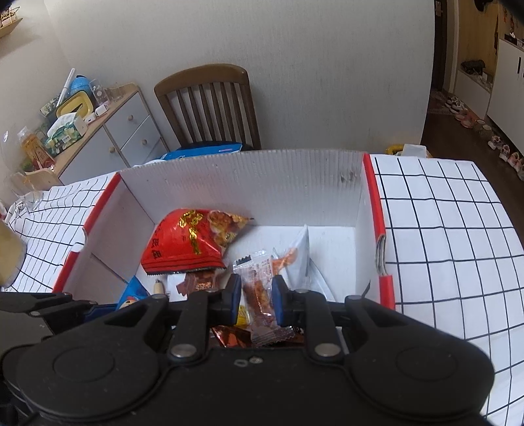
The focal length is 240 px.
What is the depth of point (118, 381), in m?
0.040
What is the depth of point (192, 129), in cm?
102.3
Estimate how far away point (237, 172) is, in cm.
23.1
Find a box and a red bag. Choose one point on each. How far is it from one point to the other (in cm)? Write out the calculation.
Box: at (326, 190), depth ≈ 22.7 cm
Red bag: at (190, 240), depth ≈ 21.7 cm
Offset in the image plane ≈ 13.7 cm
Depth offset = 22.7 - 21.7 = 1.0 cm
Straight-line distance = sqrt(offset in the image plane^2 + depth offset^2) = sqrt(13.7^2 + 1.0^2) = 13.7 cm
